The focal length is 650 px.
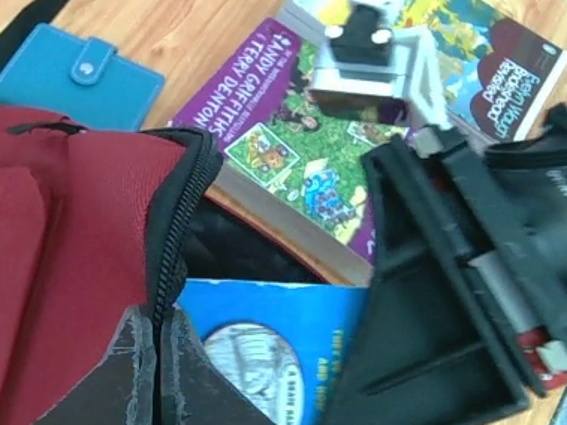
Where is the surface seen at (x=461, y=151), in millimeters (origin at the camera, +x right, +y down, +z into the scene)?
(57, -20, 228)

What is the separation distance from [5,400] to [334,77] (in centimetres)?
24.0

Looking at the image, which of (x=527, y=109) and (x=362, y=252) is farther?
(x=527, y=109)

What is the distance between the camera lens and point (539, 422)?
17.73 inches

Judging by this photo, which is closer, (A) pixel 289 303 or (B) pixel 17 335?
(A) pixel 289 303

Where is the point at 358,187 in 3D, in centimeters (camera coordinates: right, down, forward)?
(4.8, -1.6, 45.5)

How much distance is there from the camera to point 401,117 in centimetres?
27.6

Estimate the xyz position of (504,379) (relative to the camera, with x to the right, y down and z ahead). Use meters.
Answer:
(0.068, 0.053, 0.216)

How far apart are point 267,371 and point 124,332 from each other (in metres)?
0.128

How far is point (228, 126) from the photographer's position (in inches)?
17.62

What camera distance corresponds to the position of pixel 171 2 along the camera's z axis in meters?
0.513

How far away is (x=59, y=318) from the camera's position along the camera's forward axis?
13.97 inches

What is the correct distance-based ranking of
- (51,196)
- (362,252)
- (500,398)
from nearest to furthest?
1. (500,398)
2. (51,196)
3. (362,252)

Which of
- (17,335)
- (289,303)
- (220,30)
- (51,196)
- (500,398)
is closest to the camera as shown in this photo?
(500,398)

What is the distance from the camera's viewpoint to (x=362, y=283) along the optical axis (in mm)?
445

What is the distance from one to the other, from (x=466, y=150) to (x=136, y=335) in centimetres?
14.6

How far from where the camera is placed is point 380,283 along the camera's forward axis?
229 millimetres

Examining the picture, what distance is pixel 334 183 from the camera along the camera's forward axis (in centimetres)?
45.1

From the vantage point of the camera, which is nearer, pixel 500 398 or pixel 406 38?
pixel 500 398

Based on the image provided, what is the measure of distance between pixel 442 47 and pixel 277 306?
0.336m

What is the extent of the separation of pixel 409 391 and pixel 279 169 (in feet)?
0.789

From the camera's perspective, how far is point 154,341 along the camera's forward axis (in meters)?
0.117

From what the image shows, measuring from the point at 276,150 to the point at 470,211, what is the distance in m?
0.236
